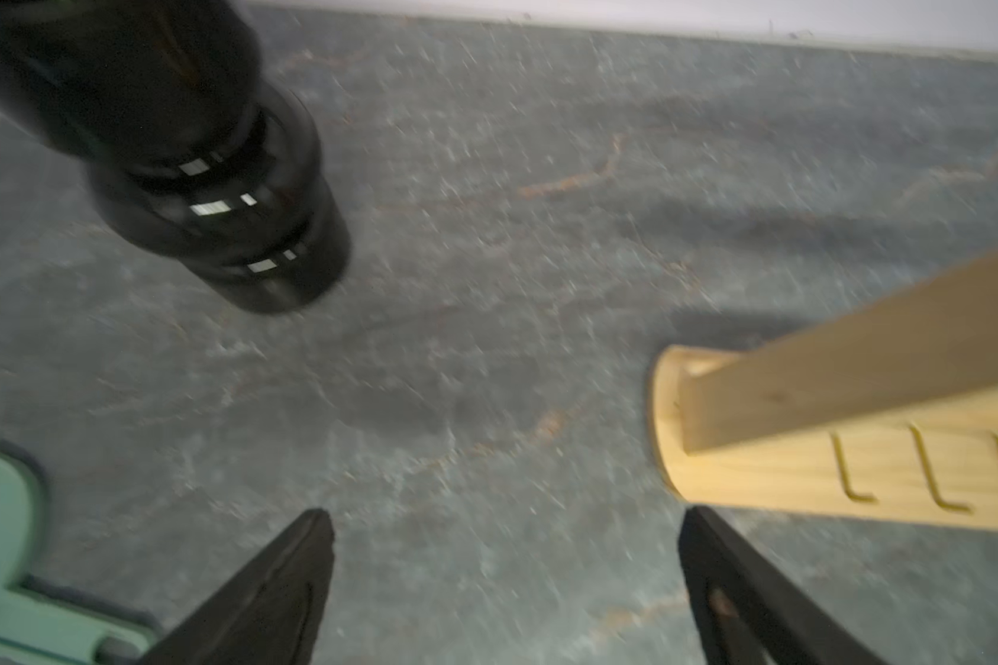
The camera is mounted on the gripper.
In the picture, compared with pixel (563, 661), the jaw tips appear higher.
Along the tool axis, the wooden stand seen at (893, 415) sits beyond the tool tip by 4 cm.
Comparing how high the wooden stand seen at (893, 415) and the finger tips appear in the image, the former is higher.
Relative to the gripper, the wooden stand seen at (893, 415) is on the right.
